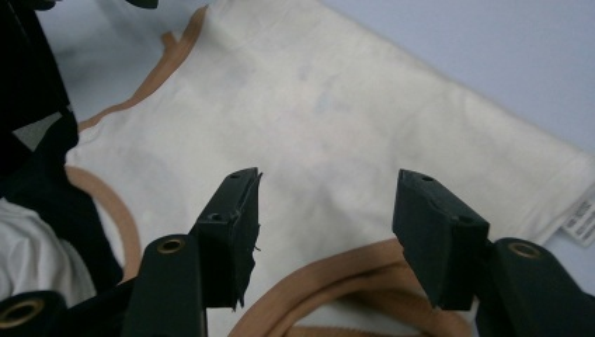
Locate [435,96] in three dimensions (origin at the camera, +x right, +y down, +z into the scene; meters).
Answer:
(0.079, -0.041, 0.174)

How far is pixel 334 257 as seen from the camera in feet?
0.47

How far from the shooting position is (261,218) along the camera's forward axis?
0.545ft

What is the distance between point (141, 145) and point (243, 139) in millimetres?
83

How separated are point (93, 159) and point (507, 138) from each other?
269 millimetres

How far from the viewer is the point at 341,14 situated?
23.2 centimetres

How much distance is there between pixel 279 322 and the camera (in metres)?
0.14

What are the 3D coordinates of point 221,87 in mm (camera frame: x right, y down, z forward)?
(-57, -60, 228)

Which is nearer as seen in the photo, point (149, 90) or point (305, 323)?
point (305, 323)

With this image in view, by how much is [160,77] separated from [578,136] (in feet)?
0.91

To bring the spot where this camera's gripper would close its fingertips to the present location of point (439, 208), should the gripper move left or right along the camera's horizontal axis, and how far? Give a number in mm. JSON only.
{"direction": "right", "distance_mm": 26}

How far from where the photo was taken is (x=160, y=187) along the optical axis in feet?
0.65

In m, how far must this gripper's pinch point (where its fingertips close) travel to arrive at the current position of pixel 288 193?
0.06

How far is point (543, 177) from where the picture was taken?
13.9 cm

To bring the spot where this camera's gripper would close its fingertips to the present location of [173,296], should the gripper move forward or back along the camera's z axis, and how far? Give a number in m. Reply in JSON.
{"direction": "back", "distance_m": 0.060}

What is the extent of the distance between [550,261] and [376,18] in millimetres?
203

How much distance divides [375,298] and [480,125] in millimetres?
104

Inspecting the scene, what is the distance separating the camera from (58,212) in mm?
283

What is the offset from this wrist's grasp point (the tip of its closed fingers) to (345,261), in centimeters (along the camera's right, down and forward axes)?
(1.4, 3.6, 2.7)

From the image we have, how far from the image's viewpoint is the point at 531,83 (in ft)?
0.54

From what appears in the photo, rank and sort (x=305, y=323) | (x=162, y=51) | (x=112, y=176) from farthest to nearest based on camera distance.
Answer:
(x=162, y=51) > (x=112, y=176) > (x=305, y=323)

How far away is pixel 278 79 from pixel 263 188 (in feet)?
0.28

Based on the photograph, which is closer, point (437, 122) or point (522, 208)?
point (522, 208)

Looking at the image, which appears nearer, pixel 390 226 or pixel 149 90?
pixel 390 226

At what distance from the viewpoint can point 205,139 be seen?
20.6 cm

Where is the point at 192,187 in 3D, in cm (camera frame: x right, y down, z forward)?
(-6.5, 1.2, 18.9)

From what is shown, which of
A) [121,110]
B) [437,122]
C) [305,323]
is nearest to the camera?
[305,323]
